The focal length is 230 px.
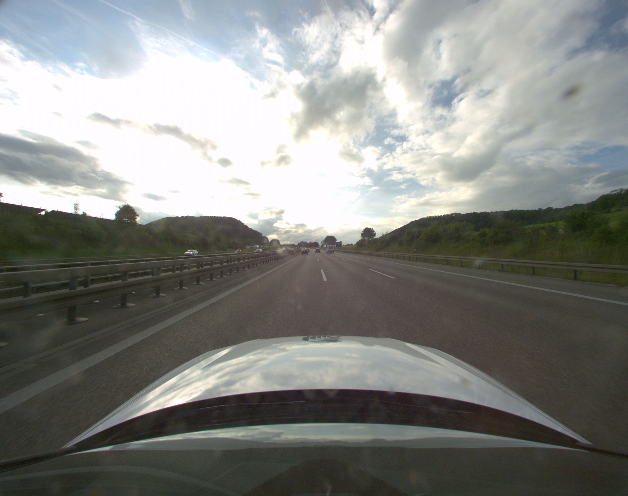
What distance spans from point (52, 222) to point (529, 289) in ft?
171

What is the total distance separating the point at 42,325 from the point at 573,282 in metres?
16.2

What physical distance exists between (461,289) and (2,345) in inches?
428

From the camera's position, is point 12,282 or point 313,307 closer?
point 12,282

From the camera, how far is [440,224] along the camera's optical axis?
36707mm

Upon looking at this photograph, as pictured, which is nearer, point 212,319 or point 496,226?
point 212,319

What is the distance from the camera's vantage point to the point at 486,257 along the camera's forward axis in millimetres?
19116

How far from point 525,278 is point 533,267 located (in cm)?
281

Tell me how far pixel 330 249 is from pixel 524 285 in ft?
205

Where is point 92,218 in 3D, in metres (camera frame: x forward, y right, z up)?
(45.86, -44.18, 5.41)

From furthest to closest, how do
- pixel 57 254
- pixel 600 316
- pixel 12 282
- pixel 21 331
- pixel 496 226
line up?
pixel 57 254 > pixel 496 226 > pixel 600 316 > pixel 21 331 > pixel 12 282

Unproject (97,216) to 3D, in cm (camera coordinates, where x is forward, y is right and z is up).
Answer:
(4439, -4175, 558)

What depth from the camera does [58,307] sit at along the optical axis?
4326 millimetres

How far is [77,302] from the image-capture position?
15.4 feet

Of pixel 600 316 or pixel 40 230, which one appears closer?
pixel 600 316

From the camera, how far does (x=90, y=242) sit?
35930mm

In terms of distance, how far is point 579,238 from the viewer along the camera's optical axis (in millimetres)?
16266

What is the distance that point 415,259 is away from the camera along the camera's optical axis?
2729 centimetres

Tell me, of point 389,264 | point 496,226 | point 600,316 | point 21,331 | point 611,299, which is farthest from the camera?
point 496,226

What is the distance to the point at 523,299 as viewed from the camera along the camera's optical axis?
21.5 feet

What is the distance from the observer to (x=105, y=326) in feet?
15.4

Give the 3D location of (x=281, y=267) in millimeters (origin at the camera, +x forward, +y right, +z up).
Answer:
(18970, -2963, -1692)

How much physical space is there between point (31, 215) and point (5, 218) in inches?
175
